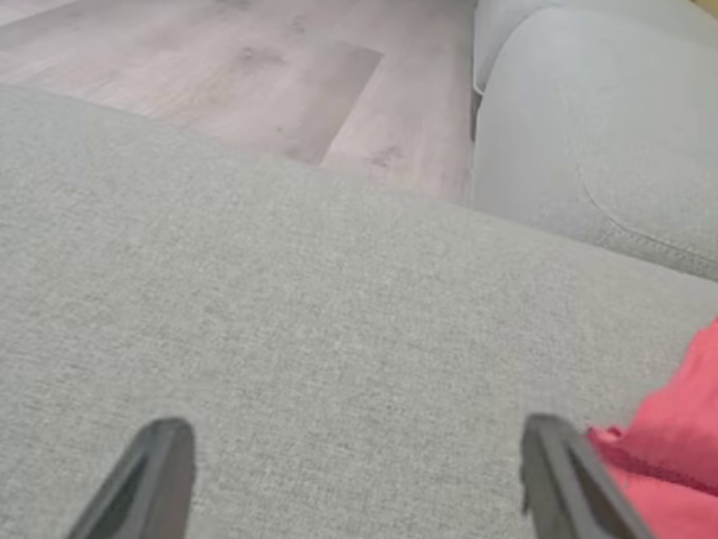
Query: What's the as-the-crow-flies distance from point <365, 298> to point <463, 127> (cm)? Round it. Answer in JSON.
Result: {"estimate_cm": 169}
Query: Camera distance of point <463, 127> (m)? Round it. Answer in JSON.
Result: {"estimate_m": 1.97}
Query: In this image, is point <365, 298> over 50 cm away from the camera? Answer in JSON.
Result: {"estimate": false}
